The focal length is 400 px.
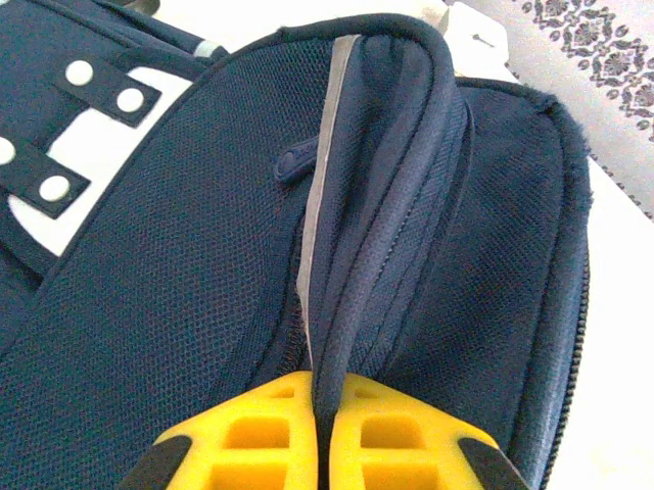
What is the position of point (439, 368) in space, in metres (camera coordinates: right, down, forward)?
(0.030, 0.030, 0.100)

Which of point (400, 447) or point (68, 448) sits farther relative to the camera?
point (68, 448)

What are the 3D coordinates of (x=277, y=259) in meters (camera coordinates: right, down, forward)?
(-0.014, 0.004, 0.135)

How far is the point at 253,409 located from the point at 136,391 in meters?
0.08

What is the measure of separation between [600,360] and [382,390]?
44.2cm

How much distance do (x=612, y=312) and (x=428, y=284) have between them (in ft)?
1.50

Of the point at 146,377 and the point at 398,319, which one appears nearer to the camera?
the point at 398,319

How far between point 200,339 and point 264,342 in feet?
0.07

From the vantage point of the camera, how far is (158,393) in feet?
0.43

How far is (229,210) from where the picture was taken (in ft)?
0.49

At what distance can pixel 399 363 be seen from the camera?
102 mm

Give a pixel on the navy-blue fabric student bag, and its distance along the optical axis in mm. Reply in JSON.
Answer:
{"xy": [183, 306], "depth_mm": 138}

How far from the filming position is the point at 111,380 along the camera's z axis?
0.14m

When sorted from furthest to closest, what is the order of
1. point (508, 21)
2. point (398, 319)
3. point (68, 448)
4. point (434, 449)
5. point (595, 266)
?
point (508, 21)
point (595, 266)
point (68, 448)
point (398, 319)
point (434, 449)

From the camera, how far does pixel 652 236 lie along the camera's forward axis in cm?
53.9

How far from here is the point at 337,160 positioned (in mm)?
98

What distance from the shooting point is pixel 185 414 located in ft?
0.41

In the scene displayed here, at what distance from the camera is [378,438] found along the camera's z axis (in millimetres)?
72
